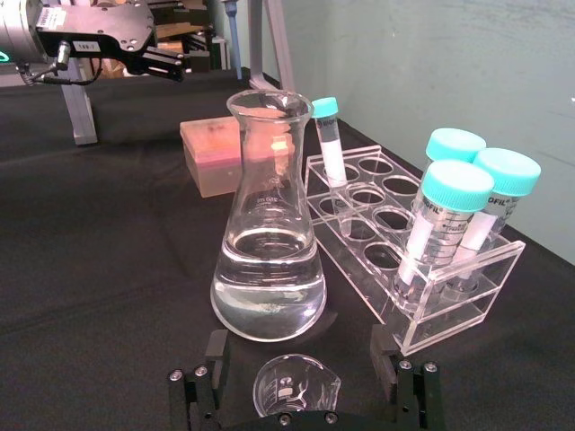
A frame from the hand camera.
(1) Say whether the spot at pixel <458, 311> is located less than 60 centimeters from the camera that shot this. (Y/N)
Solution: Y
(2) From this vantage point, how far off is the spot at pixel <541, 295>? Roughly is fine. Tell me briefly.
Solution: 28 centimeters.
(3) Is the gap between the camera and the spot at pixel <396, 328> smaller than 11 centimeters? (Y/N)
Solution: N
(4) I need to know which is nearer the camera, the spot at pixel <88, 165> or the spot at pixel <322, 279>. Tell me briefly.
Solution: The spot at pixel <322, 279> is nearer the lens.
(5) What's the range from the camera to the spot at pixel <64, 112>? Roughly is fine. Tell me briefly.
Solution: Maybe 55 centimeters.
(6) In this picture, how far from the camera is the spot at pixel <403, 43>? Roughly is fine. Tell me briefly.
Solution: Depth: 74 centimeters.
